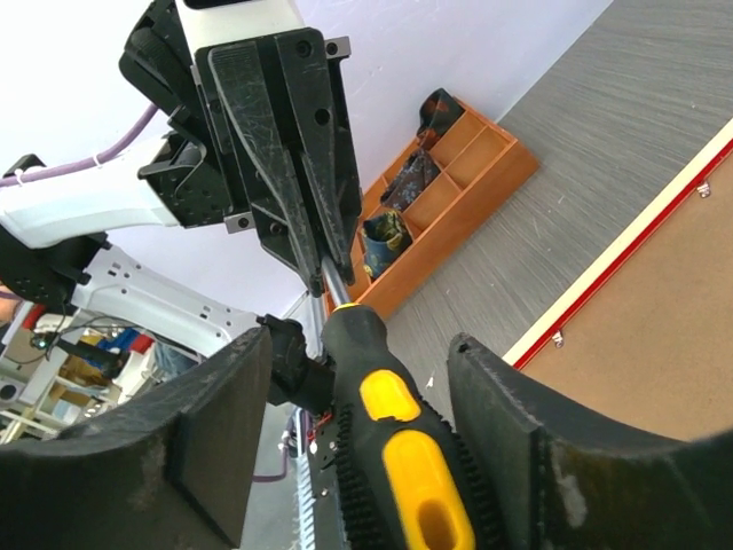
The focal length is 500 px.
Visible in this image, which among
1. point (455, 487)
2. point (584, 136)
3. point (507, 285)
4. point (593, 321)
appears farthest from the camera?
point (584, 136)

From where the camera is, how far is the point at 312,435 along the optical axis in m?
0.648

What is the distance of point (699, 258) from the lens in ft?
1.212

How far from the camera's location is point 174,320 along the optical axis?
0.541 metres

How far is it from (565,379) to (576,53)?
49.2cm

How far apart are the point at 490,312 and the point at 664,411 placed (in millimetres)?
218

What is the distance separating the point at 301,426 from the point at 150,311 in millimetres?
275

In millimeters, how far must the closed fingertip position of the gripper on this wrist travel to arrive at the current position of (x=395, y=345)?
489

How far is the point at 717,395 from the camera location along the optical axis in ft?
1.014

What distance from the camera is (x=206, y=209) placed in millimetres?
373

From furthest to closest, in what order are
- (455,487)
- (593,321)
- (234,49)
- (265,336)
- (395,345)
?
(395,345), (593,321), (234,49), (265,336), (455,487)

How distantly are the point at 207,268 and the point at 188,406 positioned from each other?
83.8cm

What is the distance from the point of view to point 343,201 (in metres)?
0.271

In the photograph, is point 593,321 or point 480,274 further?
point 480,274

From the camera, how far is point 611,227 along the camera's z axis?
0.463m

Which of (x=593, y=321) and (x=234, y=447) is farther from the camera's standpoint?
(x=593, y=321)

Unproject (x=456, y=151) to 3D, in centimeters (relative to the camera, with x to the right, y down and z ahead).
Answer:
(12.9, -17.6, 71.1)

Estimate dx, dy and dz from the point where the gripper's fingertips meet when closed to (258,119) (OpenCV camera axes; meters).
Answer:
(-0.047, -0.091, 0.078)

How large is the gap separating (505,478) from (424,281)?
0.574 metres

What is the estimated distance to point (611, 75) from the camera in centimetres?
59.3

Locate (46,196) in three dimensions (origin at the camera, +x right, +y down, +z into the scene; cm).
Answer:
(-27.0, -6.6, 41.6)

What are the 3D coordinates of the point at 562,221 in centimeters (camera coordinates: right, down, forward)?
(20.6, -5.6, 51.9)

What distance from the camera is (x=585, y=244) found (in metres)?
0.477

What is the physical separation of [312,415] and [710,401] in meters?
0.469

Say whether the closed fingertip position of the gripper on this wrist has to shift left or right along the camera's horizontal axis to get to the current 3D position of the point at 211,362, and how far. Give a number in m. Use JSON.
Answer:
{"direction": "left", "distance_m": 0.033}

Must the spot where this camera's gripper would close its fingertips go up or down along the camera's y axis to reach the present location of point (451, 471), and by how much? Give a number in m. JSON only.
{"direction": "down", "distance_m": 0.018}

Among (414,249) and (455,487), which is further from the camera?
(414,249)
